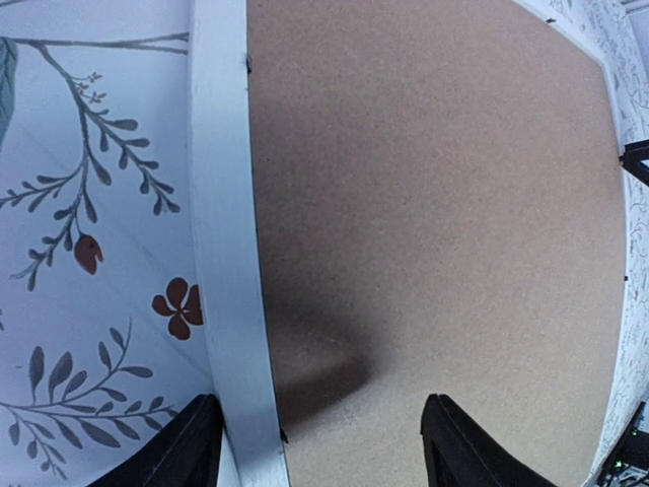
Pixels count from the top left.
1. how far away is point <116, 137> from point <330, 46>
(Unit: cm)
~7.3 cm
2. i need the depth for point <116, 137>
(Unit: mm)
~82 mm
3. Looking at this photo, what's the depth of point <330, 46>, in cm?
~10.3 cm
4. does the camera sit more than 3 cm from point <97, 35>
yes
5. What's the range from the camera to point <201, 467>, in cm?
~7.7 cm
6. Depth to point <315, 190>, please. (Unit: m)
~0.101 m
